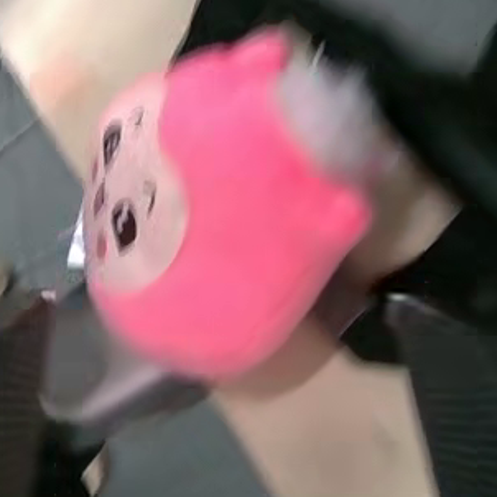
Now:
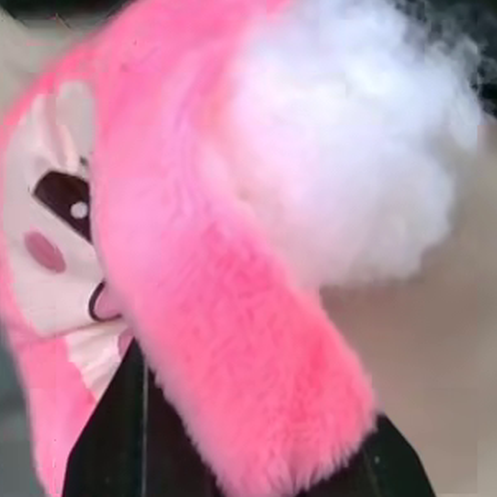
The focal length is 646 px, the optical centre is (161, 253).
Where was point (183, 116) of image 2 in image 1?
moved
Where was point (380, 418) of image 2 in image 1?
on the gripper
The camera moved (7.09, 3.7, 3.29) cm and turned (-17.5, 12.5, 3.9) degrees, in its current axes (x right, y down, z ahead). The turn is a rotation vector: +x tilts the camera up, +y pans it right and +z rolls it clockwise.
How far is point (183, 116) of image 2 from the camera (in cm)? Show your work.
In image 1: it moved, so can't triangulate
Depth by eye: about 6.6 cm
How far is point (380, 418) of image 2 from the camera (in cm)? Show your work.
In image 1: it moves with the camera, so can't triangulate
Depth by eye: about 6.4 cm
